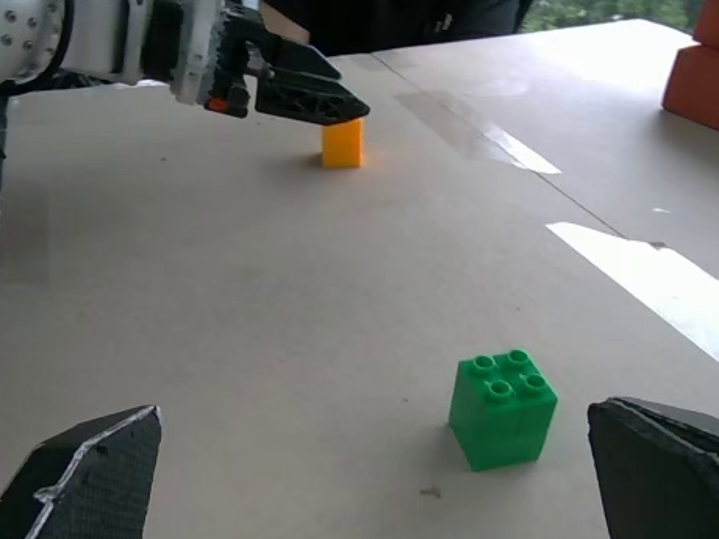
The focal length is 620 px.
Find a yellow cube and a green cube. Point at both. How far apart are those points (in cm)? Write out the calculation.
Yellow cube: at (341, 139), depth ≈ 46.1 cm
Green cube: at (505, 402), depth ≈ 23.6 cm
Gap across the image ≈ 18.8 cm
Depth gap = 46.1 - 23.6 = 22.5 cm
Total distance = √(gap across the image² + depth gap²) = √(18.8² + 22.5²) = 29.3 cm
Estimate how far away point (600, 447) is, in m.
0.097
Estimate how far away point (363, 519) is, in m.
0.239
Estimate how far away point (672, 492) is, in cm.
7.5
